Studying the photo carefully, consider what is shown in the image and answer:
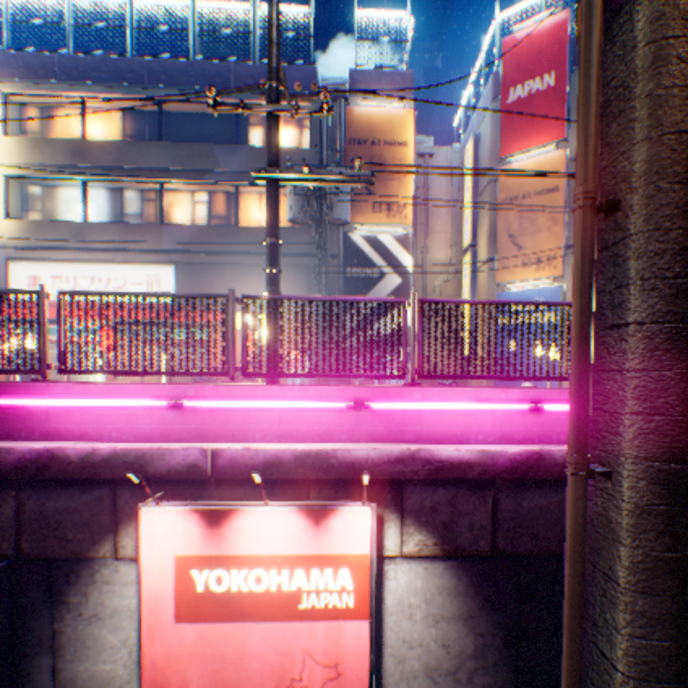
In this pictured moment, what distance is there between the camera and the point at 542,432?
22.5 feet

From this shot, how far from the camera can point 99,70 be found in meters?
21.3

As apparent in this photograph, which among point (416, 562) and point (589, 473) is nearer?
point (589, 473)

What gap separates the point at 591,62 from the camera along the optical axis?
16.3ft

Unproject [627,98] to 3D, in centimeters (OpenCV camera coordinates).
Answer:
(261, -221, 482)

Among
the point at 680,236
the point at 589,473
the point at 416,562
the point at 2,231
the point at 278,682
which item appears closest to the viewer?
the point at 680,236

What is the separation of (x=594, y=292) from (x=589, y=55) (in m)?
2.17

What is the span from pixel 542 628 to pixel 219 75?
2135 centimetres

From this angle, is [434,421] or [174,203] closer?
[434,421]

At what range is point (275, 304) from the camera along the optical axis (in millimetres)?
7628

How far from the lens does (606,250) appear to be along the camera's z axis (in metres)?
5.04

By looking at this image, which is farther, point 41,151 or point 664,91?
point 41,151

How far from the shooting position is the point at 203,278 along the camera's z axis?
2091 centimetres

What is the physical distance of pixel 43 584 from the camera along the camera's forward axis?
6.62m

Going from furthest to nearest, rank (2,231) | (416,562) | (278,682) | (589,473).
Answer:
(2,231) → (416,562) → (278,682) → (589,473)

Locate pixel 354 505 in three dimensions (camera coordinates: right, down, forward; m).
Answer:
(0.14, 1.92, 5.92)

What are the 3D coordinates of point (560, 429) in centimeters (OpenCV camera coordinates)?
(302, 120, 686)

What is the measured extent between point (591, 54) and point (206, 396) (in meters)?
5.71

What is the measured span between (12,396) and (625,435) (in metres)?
7.33

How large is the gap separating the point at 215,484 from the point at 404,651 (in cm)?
332

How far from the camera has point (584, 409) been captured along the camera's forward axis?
4.75 meters

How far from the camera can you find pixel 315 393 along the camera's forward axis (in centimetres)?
699

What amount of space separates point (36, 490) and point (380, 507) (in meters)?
4.29
